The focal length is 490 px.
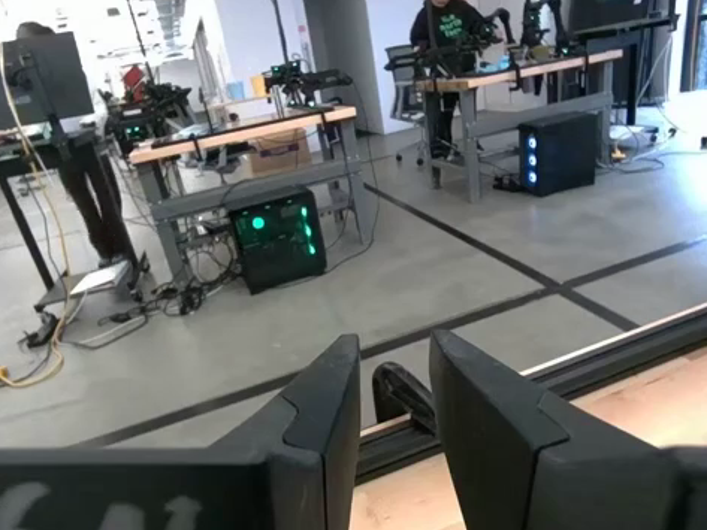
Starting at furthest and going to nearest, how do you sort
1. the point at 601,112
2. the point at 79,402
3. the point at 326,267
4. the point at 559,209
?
the point at 601,112 > the point at 559,209 > the point at 326,267 > the point at 79,402

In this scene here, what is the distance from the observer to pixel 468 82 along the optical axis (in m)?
3.133

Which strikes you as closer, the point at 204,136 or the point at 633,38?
the point at 204,136

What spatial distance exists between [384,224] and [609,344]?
3.023m

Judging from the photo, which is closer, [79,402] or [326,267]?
[79,402]

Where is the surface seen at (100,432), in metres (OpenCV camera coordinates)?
(-0.947, 0.628, 1.785)

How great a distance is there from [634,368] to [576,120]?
10.673 feet

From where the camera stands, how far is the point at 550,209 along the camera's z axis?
10.243ft

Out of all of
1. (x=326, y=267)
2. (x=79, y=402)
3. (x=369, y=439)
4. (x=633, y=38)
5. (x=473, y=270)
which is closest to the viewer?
(x=369, y=439)

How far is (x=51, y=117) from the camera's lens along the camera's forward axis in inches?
93.82

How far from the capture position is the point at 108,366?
2.218 m

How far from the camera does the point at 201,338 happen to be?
2333 mm

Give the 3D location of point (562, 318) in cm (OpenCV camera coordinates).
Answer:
(85.0, 21.9, 196.9)

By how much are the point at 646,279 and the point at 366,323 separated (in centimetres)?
124.9

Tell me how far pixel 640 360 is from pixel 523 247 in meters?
2.414

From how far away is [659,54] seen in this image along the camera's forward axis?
14.923ft

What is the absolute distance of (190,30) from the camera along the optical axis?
4.351 m

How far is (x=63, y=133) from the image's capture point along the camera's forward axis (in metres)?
2.402

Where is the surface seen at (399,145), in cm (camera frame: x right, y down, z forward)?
(53.2, -137.3, 558.5)

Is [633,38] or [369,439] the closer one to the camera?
[369,439]

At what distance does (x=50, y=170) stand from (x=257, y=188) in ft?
3.453

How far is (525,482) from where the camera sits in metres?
0.060

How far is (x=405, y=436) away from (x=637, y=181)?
361.5 centimetres
